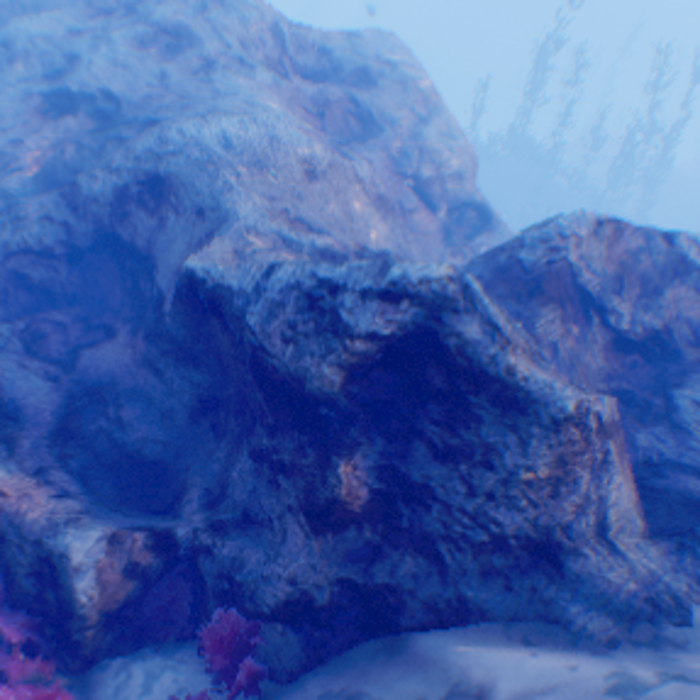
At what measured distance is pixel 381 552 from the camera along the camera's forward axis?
5809mm

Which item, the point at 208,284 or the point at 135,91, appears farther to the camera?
the point at 135,91

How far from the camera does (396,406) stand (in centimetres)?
618

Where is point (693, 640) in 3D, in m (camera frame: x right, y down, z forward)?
(2.12, 1.83, 4.94)

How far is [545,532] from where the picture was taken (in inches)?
222

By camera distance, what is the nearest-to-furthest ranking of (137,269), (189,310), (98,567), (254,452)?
(98,567)
(254,452)
(189,310)
(137,269)

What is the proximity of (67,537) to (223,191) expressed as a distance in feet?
12.4

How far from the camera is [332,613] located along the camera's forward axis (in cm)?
583

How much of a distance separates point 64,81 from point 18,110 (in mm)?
793

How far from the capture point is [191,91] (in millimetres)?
10842

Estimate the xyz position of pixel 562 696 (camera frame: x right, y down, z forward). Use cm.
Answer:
(112, 186, 410)

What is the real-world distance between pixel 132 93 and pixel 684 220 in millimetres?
31515

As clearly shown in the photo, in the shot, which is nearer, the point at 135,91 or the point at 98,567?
the point at 98,567

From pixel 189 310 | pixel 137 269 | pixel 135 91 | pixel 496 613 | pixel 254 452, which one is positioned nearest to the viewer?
pixel 496 613

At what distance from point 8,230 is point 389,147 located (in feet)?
18.6

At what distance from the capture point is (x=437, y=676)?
191 inches

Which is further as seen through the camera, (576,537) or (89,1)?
(89,1)

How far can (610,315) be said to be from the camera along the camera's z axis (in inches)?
308

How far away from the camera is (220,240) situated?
7256 millimetres

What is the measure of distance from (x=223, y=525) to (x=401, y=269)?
2.47 m

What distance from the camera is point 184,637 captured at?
21.8ft

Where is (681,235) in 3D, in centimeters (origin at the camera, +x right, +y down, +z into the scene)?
(303, -98, 802)

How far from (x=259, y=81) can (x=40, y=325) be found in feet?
16.9
